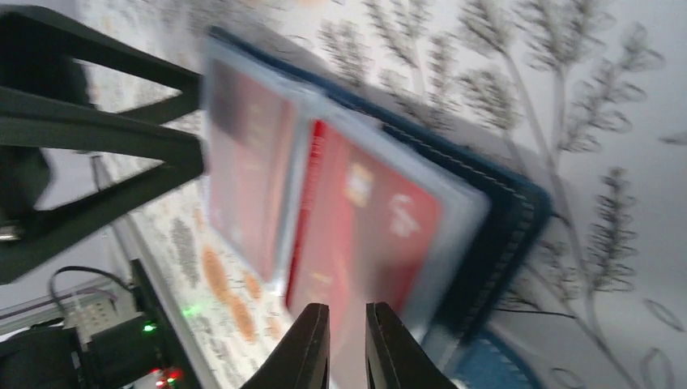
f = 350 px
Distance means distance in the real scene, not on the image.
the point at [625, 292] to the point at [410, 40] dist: 0.074 metres
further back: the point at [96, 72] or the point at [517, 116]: the point at [96, 72]
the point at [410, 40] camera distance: 0.090 metres
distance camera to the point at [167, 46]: 0.214 metres
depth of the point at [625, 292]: 0.067 metres
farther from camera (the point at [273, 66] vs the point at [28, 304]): the point at [28, 304]
